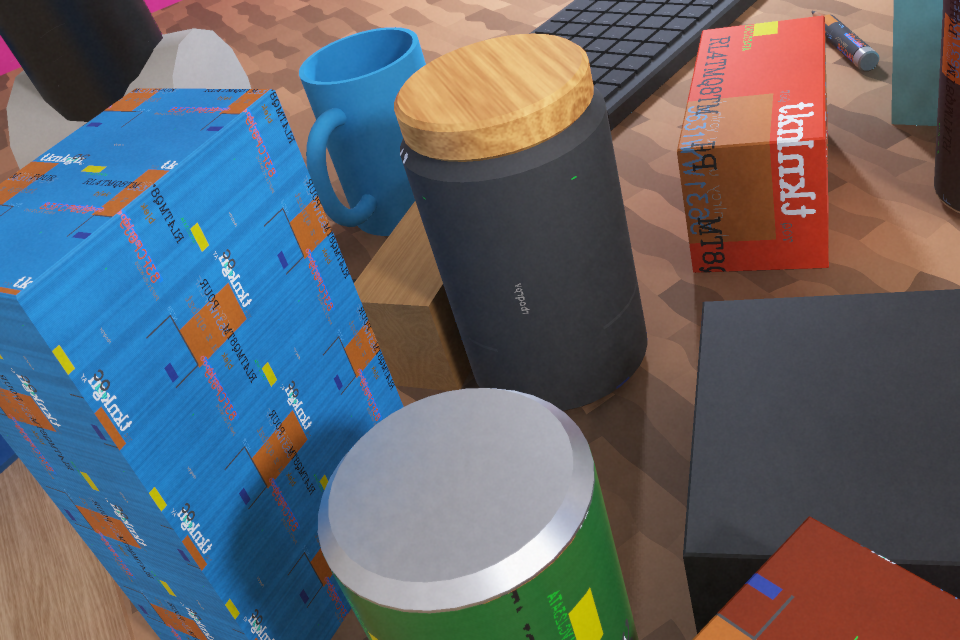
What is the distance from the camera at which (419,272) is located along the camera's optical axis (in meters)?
0.421

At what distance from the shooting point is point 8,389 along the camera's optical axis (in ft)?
0.854

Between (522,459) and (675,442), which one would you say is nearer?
(522,459)

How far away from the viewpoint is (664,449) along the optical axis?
37.3 cm

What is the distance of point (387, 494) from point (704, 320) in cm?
16.8

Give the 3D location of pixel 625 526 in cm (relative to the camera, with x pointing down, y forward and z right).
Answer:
(7.5, 34.9, 5.3)

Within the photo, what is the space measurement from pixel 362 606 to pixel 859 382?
181 millimetres

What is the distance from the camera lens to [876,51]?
0.577 meters

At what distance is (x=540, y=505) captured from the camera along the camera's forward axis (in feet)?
0.676

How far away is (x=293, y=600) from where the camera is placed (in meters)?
0.320

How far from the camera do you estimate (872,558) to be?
0.747 feet

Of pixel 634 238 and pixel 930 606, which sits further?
pixel 634 238

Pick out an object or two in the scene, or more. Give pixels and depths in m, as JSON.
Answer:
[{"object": "mug", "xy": [361, 125], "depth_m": 0.505}, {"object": "jar", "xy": [526, 216], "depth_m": 0.337}]

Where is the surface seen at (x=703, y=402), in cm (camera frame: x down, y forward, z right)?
(2.7, 31.5, 7.4)

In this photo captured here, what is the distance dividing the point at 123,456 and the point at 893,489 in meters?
0.212

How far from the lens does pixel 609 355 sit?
0.386 m

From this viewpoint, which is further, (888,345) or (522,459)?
(888,345)

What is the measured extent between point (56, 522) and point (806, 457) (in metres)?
1.396
